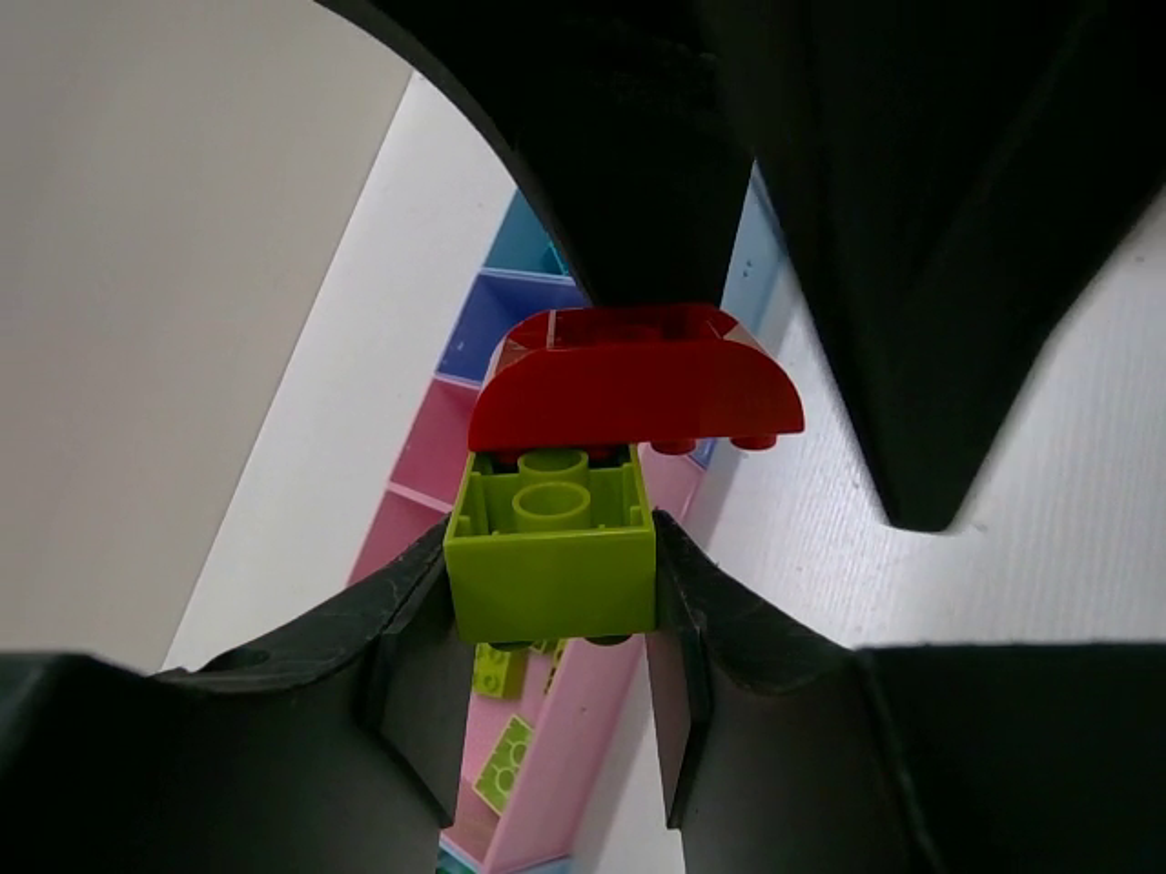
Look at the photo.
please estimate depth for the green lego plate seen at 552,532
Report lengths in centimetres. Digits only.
11.0

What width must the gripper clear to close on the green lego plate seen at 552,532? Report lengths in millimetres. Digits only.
33

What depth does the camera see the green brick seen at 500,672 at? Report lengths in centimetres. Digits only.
41.2

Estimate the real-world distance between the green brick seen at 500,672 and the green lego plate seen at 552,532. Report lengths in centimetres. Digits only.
32.7

